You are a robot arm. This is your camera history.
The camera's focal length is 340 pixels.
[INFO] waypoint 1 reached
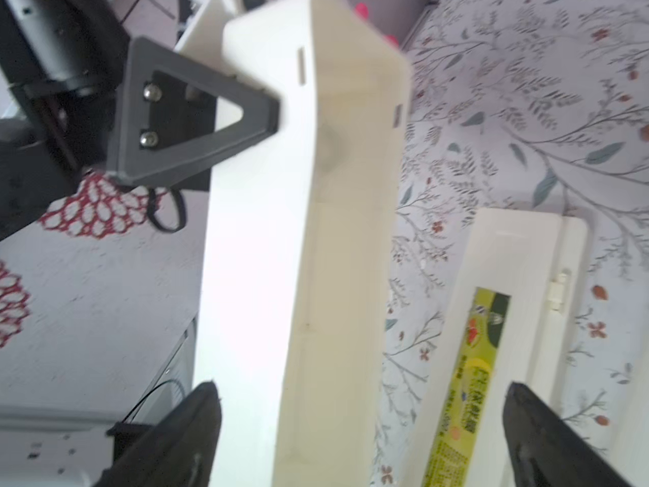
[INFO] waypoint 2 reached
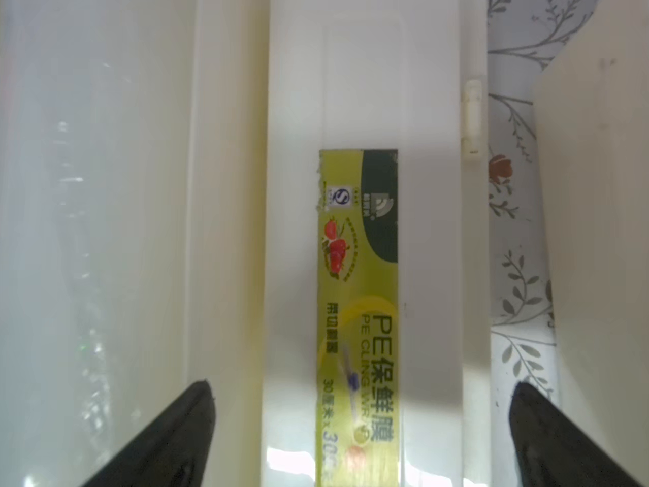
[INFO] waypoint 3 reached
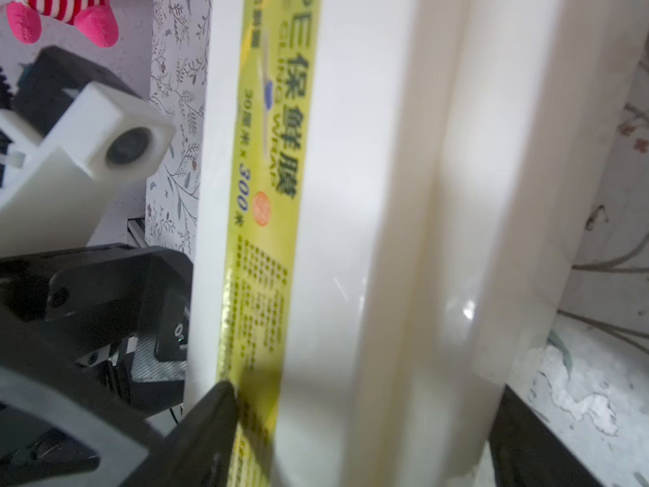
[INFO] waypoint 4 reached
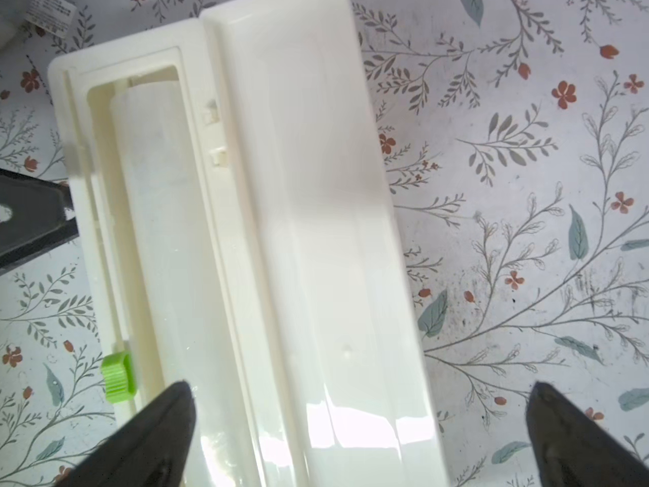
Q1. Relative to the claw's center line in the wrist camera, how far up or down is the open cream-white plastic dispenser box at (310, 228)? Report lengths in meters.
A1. up 0.003

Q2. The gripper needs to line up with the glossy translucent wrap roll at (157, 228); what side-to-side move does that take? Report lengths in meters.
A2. left 0.114

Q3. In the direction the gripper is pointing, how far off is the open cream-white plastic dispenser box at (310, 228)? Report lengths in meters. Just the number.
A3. 0.089

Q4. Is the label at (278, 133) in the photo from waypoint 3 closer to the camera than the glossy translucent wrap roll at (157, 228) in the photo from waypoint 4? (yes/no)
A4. yes

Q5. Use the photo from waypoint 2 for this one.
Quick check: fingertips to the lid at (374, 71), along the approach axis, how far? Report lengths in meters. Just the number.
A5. 0.076

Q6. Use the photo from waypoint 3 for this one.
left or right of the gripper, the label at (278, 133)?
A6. left

